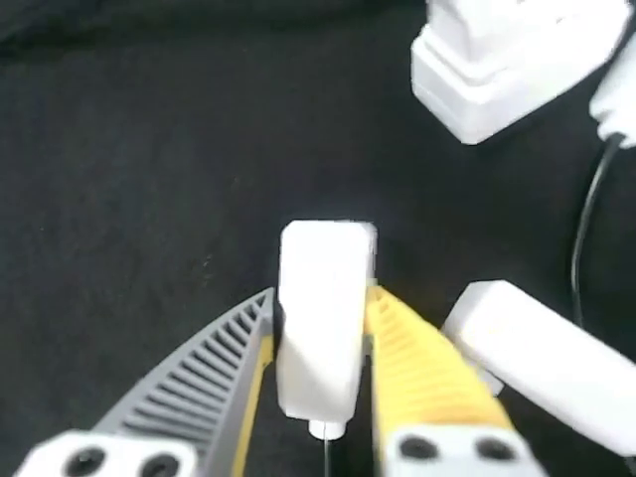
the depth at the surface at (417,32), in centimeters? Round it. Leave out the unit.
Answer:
13
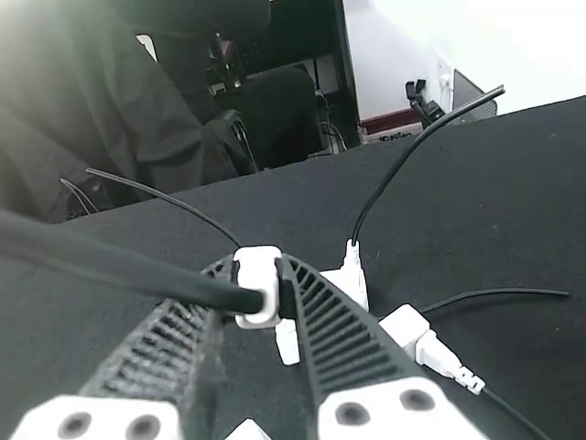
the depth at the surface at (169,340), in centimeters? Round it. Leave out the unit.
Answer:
9
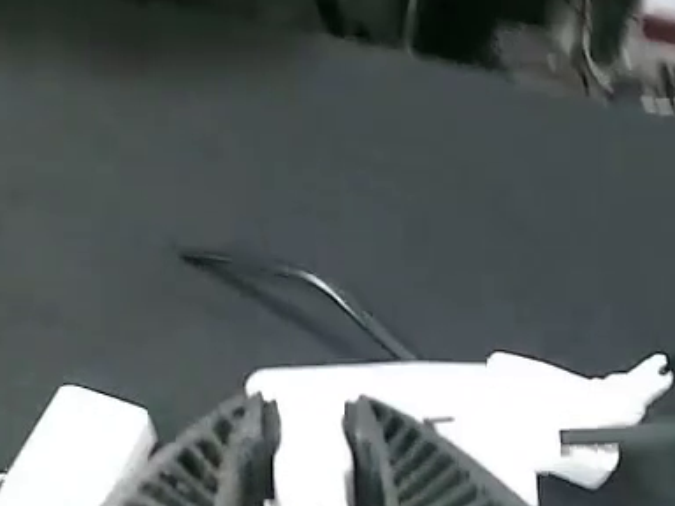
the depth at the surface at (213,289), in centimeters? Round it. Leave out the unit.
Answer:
30
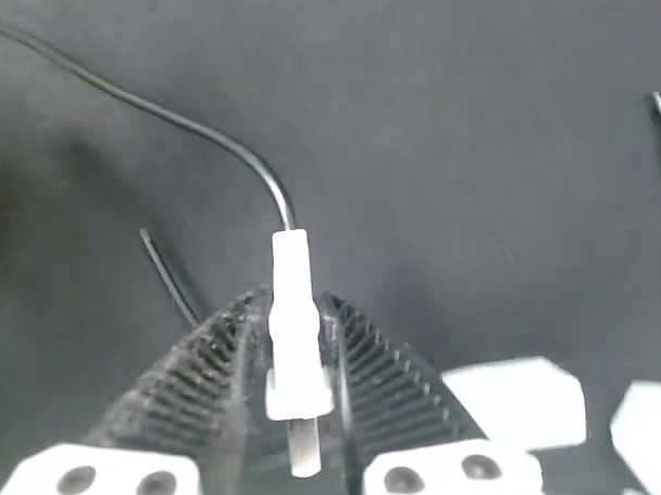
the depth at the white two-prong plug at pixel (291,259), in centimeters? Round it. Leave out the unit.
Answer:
13
